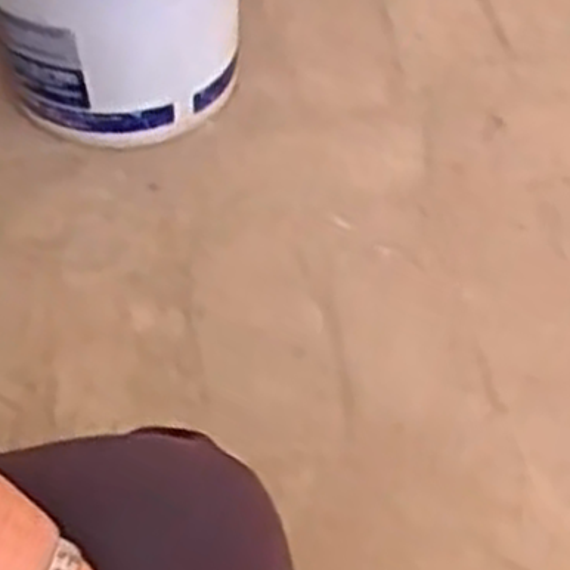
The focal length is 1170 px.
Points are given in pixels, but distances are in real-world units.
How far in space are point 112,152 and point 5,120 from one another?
11.6cm

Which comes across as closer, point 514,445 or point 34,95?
point 514,445

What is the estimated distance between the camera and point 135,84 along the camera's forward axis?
107.7cm

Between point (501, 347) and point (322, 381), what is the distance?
151 millimetres

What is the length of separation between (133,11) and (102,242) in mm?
210

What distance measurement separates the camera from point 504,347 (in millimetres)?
963

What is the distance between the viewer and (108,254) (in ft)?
3.509

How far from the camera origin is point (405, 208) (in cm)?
109.1

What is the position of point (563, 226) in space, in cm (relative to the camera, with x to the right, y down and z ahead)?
(25.6, -5.4, 106.0)

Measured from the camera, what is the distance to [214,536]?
0.422m

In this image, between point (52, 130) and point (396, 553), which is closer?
point (396, 553)

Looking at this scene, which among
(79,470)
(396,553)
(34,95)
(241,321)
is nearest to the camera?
(79,470)

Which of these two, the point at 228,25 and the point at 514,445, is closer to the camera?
the point at 514,445

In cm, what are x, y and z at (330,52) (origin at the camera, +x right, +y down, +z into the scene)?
(4.8, -24.9, 124.9)

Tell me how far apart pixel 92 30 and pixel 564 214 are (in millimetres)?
454

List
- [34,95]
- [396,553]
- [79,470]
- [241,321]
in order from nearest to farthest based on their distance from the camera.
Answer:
[79,470]
[396,553]
[241,321]
[34,95]

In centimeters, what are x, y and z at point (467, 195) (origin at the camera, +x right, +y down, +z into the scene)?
(17.1, -8.4, 108.6)

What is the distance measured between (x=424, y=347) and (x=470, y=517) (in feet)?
0.510

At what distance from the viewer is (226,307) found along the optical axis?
1021mm

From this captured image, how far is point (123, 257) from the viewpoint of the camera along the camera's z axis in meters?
1.066

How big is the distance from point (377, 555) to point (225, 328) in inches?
9.34

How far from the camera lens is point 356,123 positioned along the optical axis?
45.30 inches

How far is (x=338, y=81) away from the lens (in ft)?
4.047
